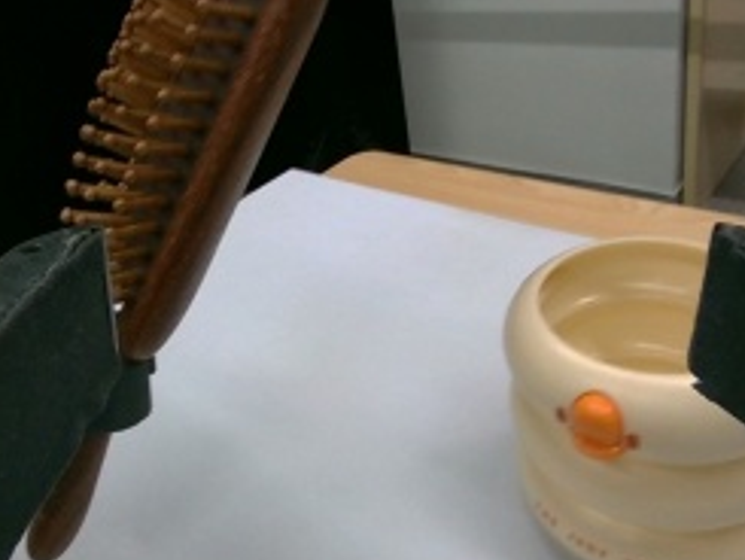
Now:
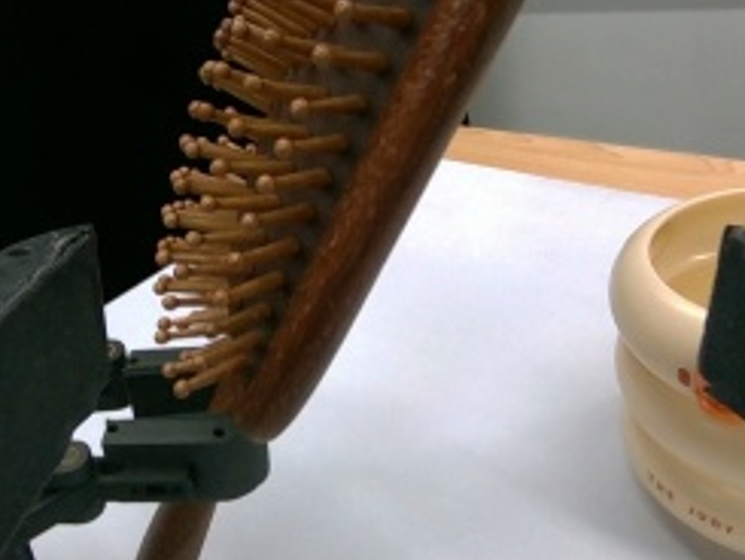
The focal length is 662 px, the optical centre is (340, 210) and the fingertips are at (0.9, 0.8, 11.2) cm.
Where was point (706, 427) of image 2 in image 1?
[585, 463]
